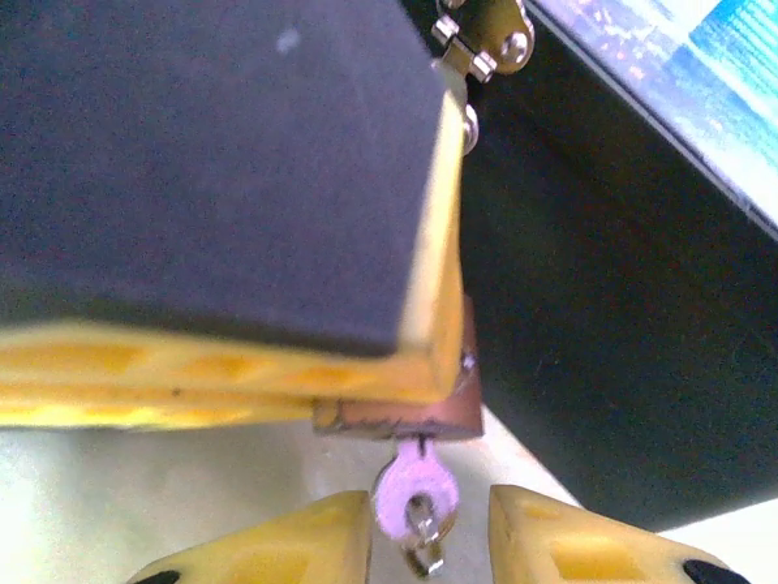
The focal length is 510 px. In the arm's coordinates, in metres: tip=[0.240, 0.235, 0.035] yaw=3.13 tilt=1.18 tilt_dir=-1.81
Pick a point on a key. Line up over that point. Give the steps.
Key: pixel (415, 489)
Spot straight below the gripper: (430, 512)
Error right in the picture ~ -0.009 m
Error up in the picture ~ -0.001 m
Picture right, in the arm's axes = (cos(yaw), sin(yaw)) = (cos(3.13), sin(3.13)) = (-1.000, 0.012)
Picture up, in the arm's axes = (-sin(yaw), cos(yaw)) = (-0.012, -1.000)
Move = error right * picture right + error up * picture up = -0.009 * (-1.000, 0.012) + (-0.001) * (-0.012, -1.000) = (0.009, 0.001) m
Target = tip + move = (0.240, 0.235) + (0.009, 0.001) = (0.249, 0.236) m
Distance to move = sqrt(0.009**2 + 0.001**2) = 0.009 m
Lined up already (within 0.02 m)? 0.009 < 0.02, so yes
